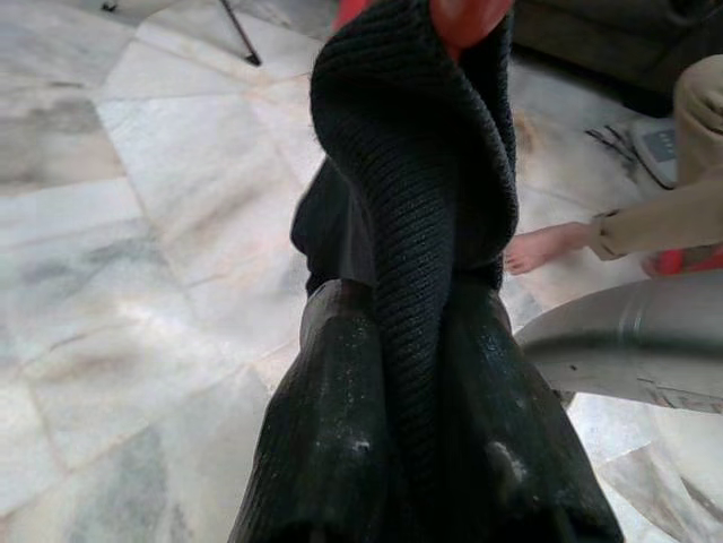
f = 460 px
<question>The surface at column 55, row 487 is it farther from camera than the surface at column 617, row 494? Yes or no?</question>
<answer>no</answer>
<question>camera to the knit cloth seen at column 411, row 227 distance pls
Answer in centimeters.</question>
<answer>6.7</answer>
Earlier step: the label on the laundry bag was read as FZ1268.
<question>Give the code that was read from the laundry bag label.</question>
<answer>FZ1268</answer>
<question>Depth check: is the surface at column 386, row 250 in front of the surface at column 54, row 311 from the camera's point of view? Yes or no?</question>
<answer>yes</answer>
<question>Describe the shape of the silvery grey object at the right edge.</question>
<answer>Smooth and rounded, with a curved end</answer>
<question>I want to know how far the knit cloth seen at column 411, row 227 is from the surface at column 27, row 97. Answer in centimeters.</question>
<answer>128.4</answer>
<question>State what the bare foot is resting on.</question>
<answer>The bare foot is resting on the marble-like tiled floor.</answer>
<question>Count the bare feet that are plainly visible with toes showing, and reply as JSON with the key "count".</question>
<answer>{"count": 1}</answer>
